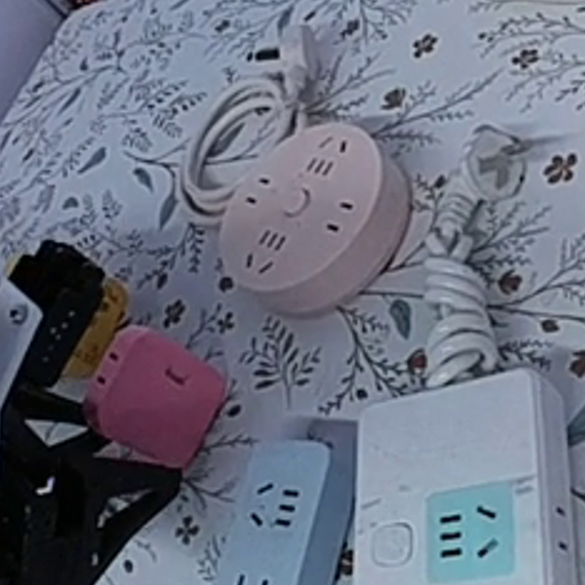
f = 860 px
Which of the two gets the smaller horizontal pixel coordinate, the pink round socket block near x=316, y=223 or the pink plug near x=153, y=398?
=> The pink plug.
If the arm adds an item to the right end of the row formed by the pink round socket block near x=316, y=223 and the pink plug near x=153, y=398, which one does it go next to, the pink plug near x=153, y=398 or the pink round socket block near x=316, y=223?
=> The pink round socket block.
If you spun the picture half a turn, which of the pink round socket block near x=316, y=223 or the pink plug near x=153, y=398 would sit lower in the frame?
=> The pink round socket block.
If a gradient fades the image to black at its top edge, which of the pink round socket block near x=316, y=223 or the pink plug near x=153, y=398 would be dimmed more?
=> The pink round socket block.
